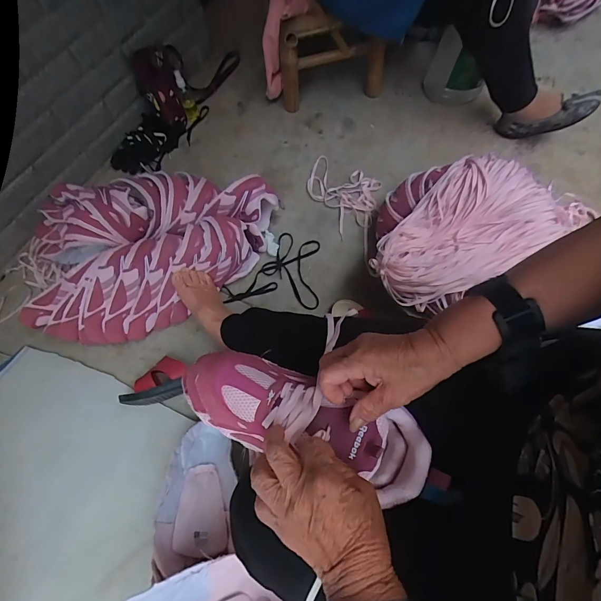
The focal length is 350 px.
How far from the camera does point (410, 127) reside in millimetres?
1026

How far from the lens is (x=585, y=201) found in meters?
0.913

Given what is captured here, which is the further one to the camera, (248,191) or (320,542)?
(248,191)

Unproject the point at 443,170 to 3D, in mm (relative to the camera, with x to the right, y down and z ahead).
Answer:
(303, -275, 743)

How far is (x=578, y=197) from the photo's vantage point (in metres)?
0.921

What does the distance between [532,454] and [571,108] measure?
101.9 cm

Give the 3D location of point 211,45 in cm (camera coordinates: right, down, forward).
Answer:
(-25.9, -74.5, 102.4)

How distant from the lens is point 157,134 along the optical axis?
94.5 cm

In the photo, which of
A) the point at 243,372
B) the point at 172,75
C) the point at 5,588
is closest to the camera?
the point at 243,372

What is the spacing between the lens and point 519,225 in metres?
0.659

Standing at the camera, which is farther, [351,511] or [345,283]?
[345,283]

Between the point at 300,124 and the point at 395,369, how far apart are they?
0.902 metres

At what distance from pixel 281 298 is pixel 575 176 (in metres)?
0.863

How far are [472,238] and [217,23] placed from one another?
89.8 centimetres

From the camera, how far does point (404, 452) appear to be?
0.377 m

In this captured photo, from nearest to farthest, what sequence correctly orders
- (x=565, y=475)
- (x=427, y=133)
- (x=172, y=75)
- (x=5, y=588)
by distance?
(x=565, y=475)
(x=5, y=588)
(x=172, y=75)
(x=427, y=133)

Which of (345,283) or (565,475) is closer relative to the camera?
(565,475)

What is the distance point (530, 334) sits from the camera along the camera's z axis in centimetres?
29.5

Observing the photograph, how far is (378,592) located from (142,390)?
22.68 inches

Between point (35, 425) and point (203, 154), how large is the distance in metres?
0.738

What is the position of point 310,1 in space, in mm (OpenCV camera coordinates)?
(21, -607, 713)

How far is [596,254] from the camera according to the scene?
0.269 metres

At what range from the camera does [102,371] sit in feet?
2.521
